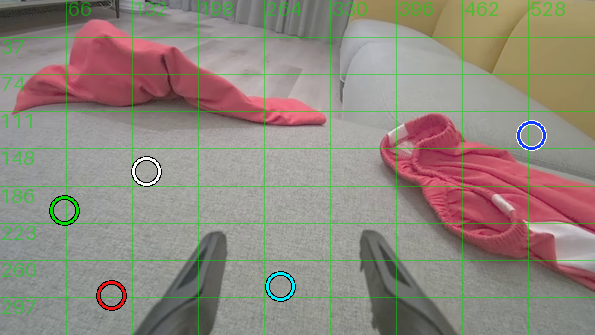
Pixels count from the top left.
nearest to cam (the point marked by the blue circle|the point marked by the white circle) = point marked by the white circle
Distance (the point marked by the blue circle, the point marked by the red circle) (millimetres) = 764
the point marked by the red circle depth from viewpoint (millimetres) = 163
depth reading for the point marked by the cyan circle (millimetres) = 184
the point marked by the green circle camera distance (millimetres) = 207
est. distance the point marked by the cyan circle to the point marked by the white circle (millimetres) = 144
